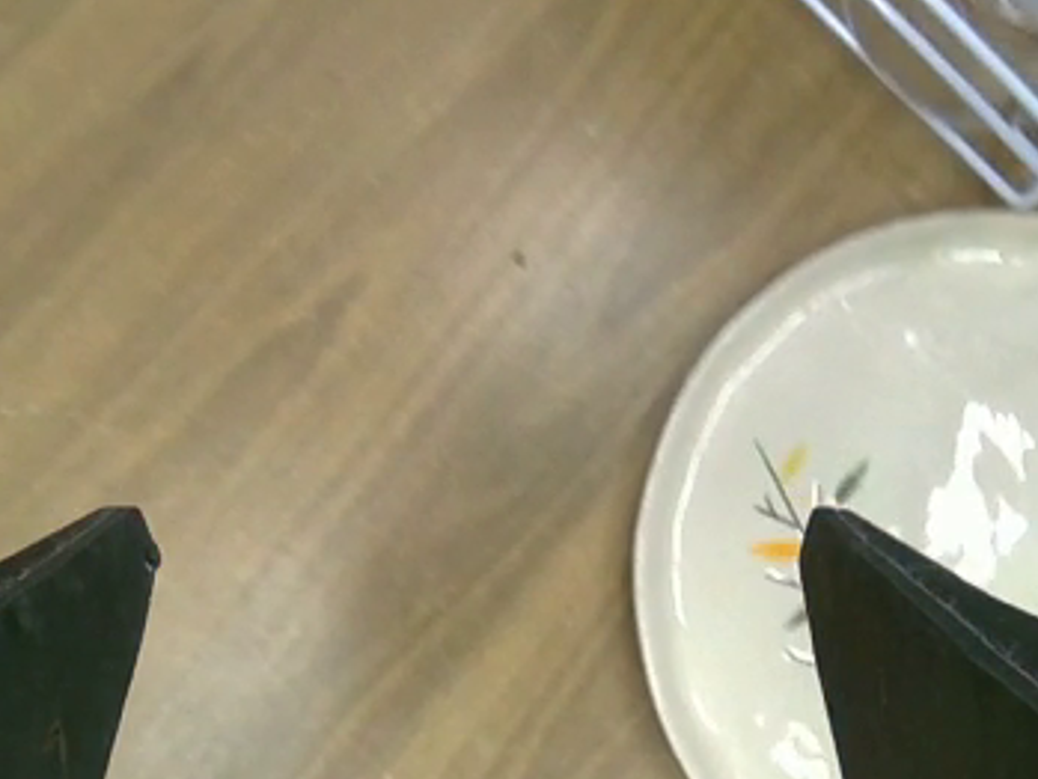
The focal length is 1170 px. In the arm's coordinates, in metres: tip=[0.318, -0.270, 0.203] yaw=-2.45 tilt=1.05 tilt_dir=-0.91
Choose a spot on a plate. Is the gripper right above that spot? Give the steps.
Plate: pixel (1021, 390)
Spot straight below the gripper: (462, 573)
Offset right in the picture: about 0.159 m
Offset up in the picture: about 0.050 m
Picture right, in the arm's axes = (cos(yaw), sin(yaw)) = (cos(-2.45), sin(-2.45)) = (-0.770, -0.638)
Picture up, in the arm's axes = (-sin(yaw), cos(yaw)) = (0.638, -0.770)
Move = offset right * picture right + offset up * picture up = 0.159 * (-0.770, -0.638) + 0.050 * (0.638, -0.770) = (-0.091, -0.140) m
New position = tip + move = (0.318, -0.270) + (-0.091, -0.140) = (0.227, -0.410) m
Length of the move = sqrt((-0.091)^2 + (-0.140)^2) = 0.167 m
Lined up (within 0.02 m)? 0.167 >= 0.02, so no
